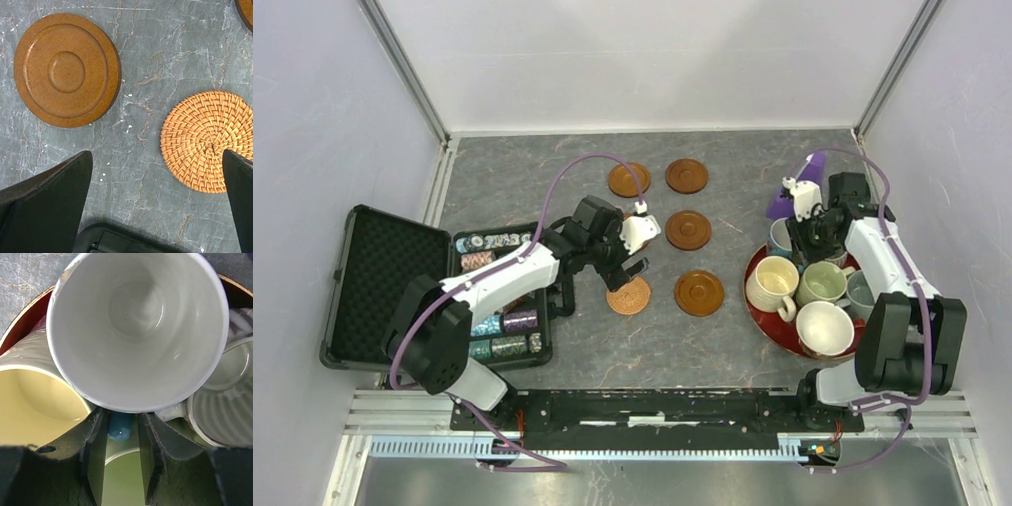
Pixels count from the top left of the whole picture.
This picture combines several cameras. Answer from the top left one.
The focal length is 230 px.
The gap from the gripper tips to the woven orange coaster at (x=212, y=141) is around 8.5 cm.
